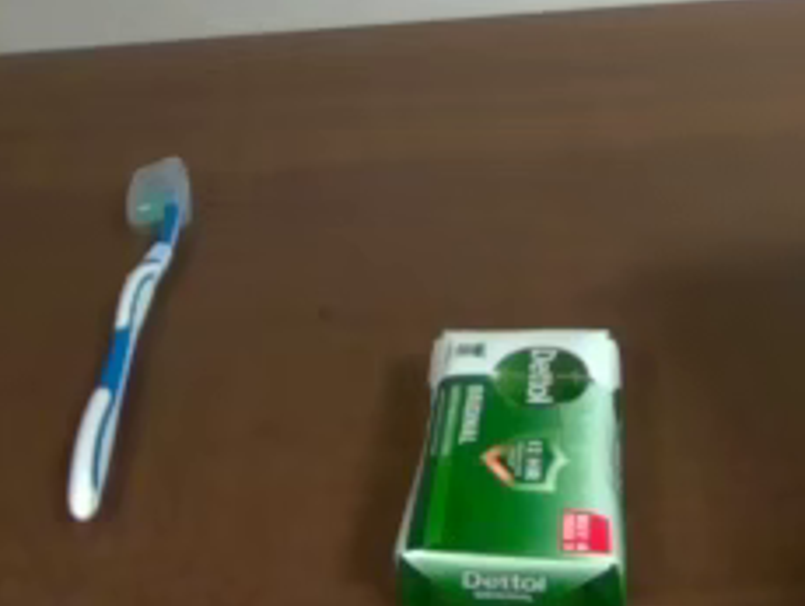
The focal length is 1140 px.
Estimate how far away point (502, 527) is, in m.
0.282
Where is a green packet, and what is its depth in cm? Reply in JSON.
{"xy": [512, 530], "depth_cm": 28.1}
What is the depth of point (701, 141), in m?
0.495
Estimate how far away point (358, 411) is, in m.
0.361
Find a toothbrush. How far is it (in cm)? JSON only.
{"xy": [162, 180], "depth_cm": 47.2}
